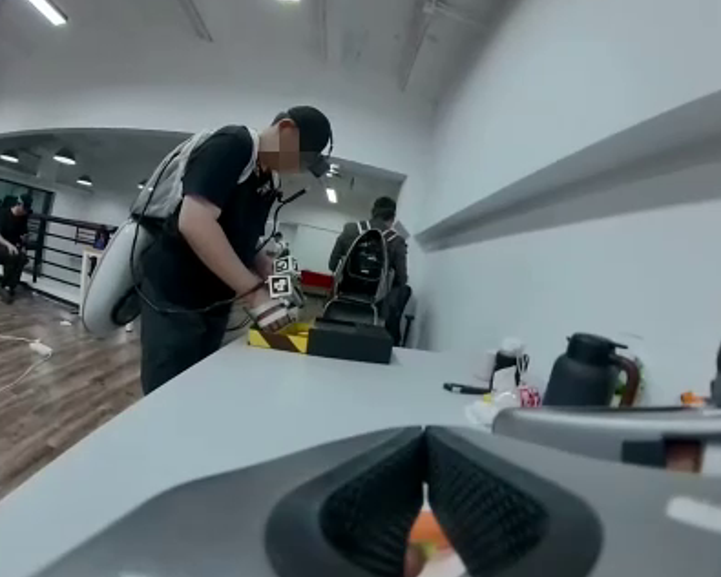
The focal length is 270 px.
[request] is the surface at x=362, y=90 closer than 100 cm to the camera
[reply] no
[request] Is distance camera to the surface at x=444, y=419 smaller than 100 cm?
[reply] yes
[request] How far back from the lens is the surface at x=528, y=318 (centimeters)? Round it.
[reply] 93 cm
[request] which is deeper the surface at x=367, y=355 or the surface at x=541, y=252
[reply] the surface at x=541, y=252
